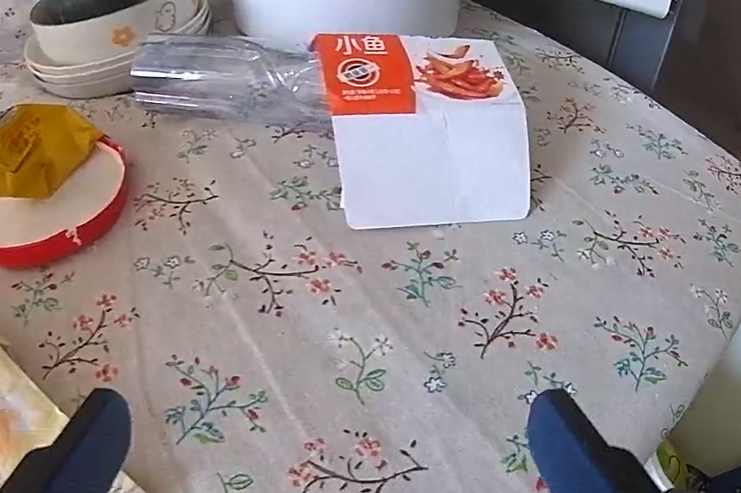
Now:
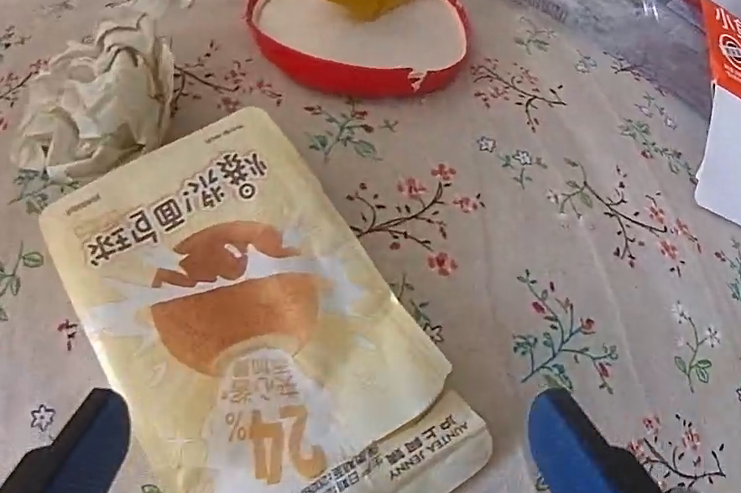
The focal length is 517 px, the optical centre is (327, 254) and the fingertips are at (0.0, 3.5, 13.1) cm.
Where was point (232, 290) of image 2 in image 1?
out of view
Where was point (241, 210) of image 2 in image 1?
out of view
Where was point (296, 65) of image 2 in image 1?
out of view
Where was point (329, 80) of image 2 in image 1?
[21, 260]
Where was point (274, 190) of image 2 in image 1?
out of view
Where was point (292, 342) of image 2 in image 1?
[0, 457]
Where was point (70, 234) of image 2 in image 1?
out of view
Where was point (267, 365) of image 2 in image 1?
out of view
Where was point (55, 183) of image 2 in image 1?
out of view
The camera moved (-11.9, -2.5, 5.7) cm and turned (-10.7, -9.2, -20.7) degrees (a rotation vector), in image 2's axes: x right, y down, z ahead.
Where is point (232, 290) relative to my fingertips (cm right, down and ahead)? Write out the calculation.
Match in image 1: out of view, so can't triangulate
Depth ≈ 16.1 cm
Right of the camera = (x − centre x) × depth ÷ focal length = (232 − 327) × 16.1 ÷ 517 = -3.0 cm
Down from the camera = (y − centre y) × depth ÷ focal length = (290 − 254) × 16.1 ÷ 517 = 1.1 cm
From the fingertips = (right, down, depth) − fingertips = (-3.0, 1.1, 16.1) − (0.0, 3.5, 13.1) = (-3.0, -2.4, 3.0) cm
Between the fingers? no
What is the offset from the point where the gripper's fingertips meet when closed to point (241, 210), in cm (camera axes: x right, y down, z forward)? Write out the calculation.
Match in image 1: out of view, so can't triangulate
Depth ≈ 17.1 cm
Right of the camera = (x − centre x) × depth ÷ focal length = (241 − 327) × 17.1 ÷ 517 = -2.8 cm
Down from the camera = (y − centre y) × depth ÷ focal length = (210 − 254) × 17.1 ÷ 517 = -1.5 cm
From the fingertips = (right, down, depth) − fingertips = (-2.8, -1.5, 17.1) − (0.0, 3.5, 13.1) = (-2.8, -5.0, 4.0) cm
Between the fingers? no
